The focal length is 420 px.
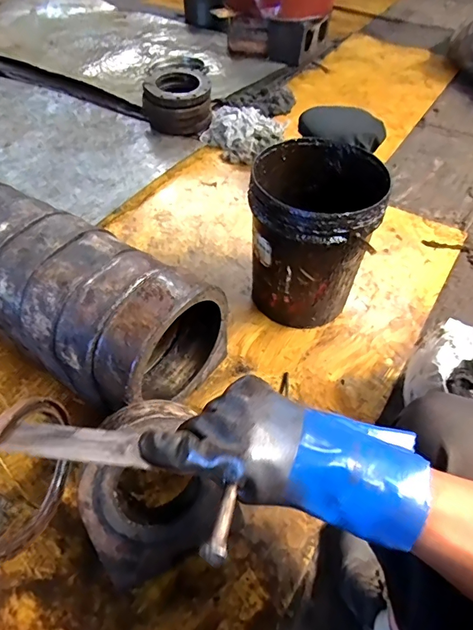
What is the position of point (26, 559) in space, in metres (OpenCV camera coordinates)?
(-0.374, 0.438, 0.750)

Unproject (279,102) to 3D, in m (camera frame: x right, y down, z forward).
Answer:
(0.188, -0.941, 1.858)

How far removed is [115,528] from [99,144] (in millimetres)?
1464

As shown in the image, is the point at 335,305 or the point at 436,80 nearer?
the point at 335,305

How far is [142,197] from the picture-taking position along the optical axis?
4.758 ft

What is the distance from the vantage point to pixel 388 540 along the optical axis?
330 millimetres

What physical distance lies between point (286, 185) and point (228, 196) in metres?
0.43

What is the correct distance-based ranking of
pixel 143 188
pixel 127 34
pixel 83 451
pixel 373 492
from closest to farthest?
1. pixel 373 492
2. pixel 83 451
3. pixel 143 188
4. pixel 127 34

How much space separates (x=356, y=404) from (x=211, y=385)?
33.8 centimetres

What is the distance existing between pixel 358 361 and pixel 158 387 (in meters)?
0.49

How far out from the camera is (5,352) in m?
1.04

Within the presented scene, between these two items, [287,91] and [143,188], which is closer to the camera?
[143,188]

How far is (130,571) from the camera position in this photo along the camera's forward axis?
66.7 cm

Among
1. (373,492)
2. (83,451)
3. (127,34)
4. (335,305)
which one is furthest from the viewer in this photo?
(127,34)

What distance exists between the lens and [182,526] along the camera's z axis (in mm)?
693

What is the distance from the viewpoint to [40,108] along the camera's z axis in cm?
188.5

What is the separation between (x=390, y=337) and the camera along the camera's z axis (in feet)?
3.62

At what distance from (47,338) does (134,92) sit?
5.143 ft

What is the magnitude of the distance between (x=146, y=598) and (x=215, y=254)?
2.903ft

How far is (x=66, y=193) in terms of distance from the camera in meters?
1.45

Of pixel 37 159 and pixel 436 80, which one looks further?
pixel 436 80

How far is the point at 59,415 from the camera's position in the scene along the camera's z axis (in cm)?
48.4

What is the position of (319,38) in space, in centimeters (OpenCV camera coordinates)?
(43.5, -144.5, 219.6)
